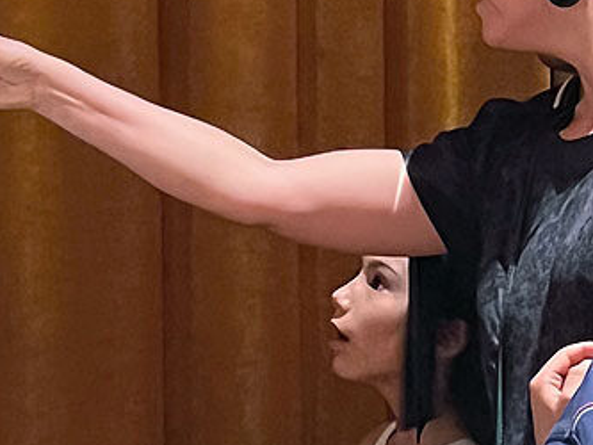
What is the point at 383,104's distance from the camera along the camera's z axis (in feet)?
7.88

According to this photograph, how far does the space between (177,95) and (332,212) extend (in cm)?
49

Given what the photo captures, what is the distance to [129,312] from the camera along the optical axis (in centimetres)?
232

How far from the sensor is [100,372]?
7.64 ft

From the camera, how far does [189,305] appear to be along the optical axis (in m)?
2.37

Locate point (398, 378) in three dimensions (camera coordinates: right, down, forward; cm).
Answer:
(12, 19, 209)

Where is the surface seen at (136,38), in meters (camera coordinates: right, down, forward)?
(-0.21, -0.24, 2.30)

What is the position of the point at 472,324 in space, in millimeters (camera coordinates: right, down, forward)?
(205, 119, 2036)

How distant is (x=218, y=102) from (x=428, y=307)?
0.46m

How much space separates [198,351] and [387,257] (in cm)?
40

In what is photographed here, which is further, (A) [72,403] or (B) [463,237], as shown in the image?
(A) [72,403]

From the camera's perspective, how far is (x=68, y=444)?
232 cm

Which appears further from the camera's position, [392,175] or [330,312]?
[330,312]

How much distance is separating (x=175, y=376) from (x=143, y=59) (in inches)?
17.2

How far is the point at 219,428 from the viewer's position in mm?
2368

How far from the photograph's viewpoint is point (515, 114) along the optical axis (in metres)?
1.97

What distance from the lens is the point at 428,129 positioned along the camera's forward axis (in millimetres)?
2364

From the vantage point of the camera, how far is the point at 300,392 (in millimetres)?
2398

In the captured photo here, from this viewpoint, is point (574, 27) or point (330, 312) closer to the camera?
point (574, 27)

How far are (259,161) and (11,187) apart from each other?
17.7 inches

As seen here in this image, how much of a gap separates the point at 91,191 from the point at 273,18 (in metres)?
0.33
